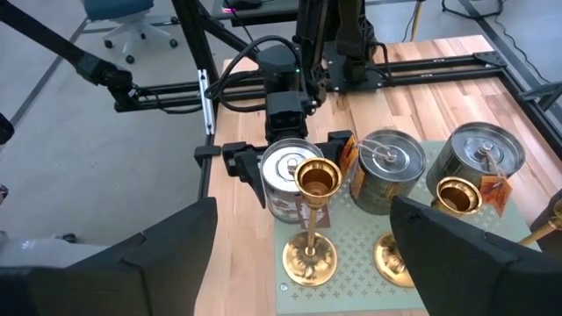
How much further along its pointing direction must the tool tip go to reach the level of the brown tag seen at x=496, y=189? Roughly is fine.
18 centimetres forward.
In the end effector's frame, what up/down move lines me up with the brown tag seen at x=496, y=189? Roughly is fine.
You'd move 8 centimetres down.
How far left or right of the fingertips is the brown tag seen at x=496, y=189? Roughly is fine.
About 23 centimetres right.
